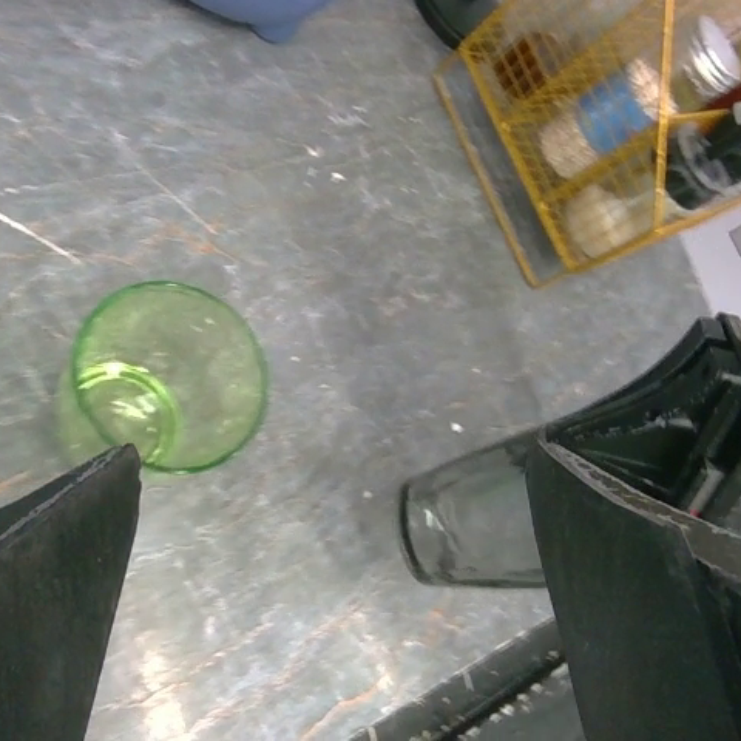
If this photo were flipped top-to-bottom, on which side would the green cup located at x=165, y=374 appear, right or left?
left
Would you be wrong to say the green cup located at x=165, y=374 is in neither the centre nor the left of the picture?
yes
